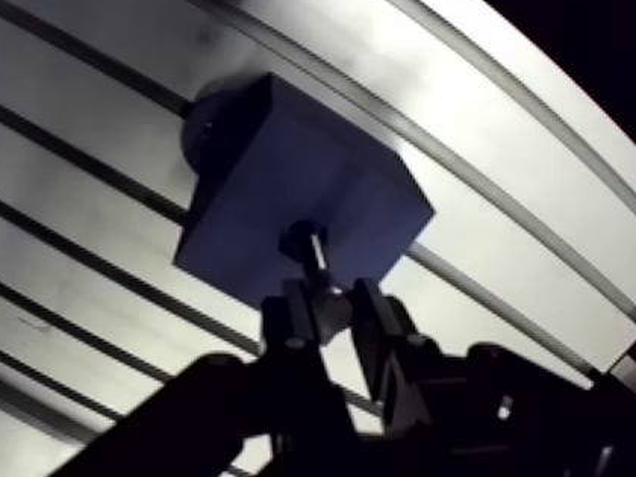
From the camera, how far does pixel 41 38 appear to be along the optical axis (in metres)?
0.243

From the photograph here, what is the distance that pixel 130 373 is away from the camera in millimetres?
334

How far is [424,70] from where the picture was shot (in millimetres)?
265

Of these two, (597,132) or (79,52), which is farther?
(597,132)

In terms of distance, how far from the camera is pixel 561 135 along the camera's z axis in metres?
0.292

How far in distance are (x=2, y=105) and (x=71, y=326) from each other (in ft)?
0.452

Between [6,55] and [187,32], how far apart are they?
0.091 m

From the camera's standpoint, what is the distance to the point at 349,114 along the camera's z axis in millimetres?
273

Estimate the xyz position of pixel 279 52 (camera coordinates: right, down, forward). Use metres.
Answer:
(-0.016, -0.087, 0.261)

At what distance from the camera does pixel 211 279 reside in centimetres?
22.7

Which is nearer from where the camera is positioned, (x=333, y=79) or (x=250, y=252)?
(x=250, y=252)

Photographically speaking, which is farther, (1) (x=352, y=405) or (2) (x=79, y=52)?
(1) (x=352, y=405)

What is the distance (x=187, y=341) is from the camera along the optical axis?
1.068ft

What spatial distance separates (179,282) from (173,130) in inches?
3.32

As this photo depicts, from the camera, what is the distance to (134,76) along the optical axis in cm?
26.3

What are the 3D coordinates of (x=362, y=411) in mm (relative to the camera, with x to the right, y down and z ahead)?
(30, 109, 359)

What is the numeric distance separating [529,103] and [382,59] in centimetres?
8.4

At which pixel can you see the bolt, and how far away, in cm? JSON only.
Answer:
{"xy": [311, 253], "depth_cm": 20.5}

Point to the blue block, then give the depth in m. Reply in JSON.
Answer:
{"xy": [270, 182], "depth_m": 0.211}
